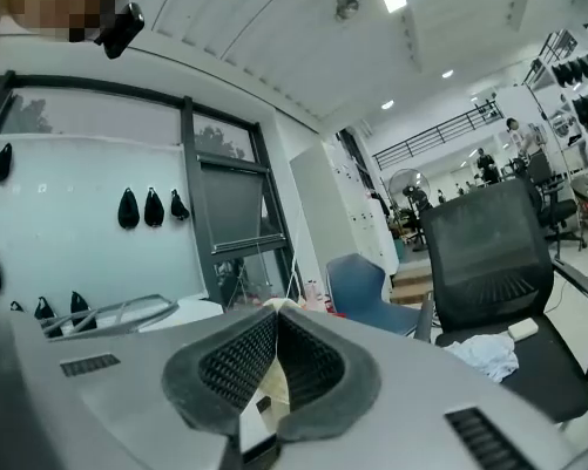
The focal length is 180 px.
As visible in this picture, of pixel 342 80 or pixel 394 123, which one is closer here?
pixel 342 80

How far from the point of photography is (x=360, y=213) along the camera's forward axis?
5.539 ft

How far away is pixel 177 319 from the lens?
1.612 feet

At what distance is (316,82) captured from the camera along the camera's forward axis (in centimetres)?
182.3

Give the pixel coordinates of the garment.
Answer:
(490, 358)

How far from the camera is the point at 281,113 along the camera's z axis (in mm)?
1980

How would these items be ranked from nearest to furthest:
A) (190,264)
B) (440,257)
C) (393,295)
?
(440,257) < (190,264) < (393,295)

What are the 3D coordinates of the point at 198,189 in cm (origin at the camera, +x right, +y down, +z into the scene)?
(-71.4, -33.9, 119.4)

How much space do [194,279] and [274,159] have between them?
1.472m

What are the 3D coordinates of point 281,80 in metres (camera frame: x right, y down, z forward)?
(-0.118, -1.845, 1.672)

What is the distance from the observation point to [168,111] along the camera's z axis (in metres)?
1.170

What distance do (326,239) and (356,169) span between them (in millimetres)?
1073

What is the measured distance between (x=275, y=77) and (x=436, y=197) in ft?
17.701

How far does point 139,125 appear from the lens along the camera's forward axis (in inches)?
37.42

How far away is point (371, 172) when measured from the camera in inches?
221.47

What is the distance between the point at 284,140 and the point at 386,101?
1.770 metres

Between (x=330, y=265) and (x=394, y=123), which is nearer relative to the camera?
(x=330, y=265)

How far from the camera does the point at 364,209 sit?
1.814 metres
